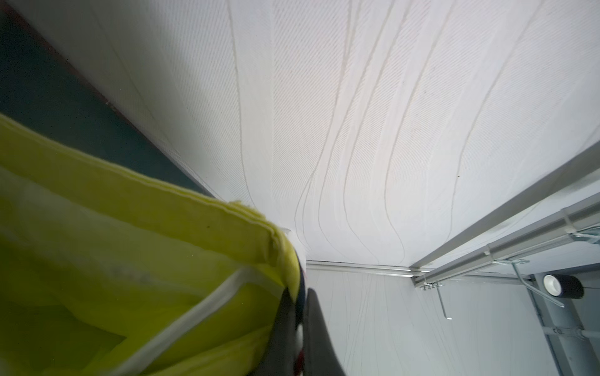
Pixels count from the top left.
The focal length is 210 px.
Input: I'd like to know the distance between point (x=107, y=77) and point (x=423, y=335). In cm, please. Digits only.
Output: 106.9
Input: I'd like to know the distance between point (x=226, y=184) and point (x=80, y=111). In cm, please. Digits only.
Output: 22.6
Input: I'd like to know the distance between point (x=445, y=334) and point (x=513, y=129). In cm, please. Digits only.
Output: 84.2
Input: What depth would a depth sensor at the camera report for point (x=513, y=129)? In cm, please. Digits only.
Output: 22.4
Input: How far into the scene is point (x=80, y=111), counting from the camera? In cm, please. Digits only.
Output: 20.7
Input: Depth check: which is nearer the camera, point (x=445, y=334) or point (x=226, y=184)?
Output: point (x=226, y=184)
